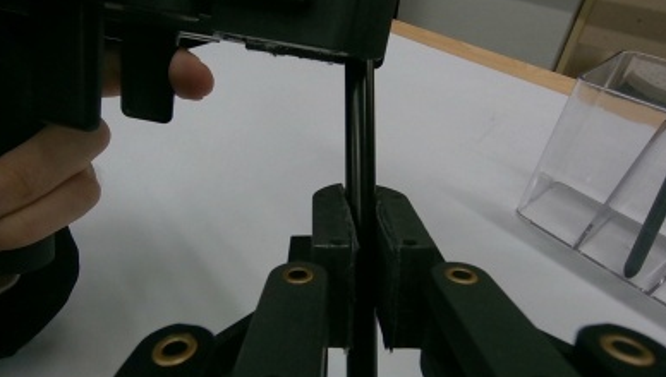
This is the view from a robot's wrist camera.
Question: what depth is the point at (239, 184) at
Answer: The point at (239, 184) sits about 285 mm away.

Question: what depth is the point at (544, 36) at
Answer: The point at (544, 36) sits about 1307 mm away.

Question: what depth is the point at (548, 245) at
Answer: The point at (548, 245) sits about 242 mm away.

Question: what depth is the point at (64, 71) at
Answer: The point at (64, 71) sits about 103 mm away.

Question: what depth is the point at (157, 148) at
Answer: The point at (157, 148) sits about 319 mm away.

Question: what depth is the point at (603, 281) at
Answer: The point at (603, 281) sits about 221 mm away.

